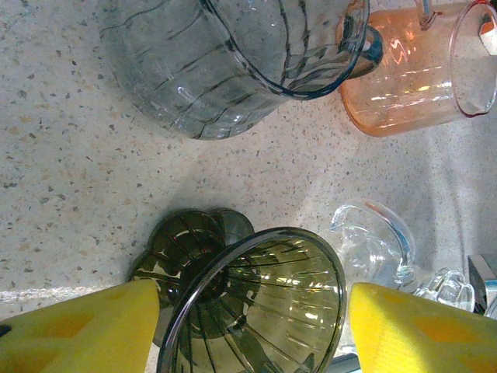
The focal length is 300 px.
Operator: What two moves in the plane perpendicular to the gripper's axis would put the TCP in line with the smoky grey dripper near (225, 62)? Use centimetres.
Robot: left: 1.0 centimeters; up: 6.4 centimeters
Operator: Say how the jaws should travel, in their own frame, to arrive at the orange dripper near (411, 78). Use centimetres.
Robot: right: 11.0 centimeters; up: 4.5 centimeters; forward: 15.5 centimeters
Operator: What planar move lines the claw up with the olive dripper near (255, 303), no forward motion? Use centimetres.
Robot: right: 0.2 centimeters; down: 8.3 centimeters
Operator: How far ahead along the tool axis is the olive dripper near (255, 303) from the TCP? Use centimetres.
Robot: about 7.2 centimeters
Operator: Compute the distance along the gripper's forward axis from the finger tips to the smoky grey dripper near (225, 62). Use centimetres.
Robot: about 4.4 centimeters
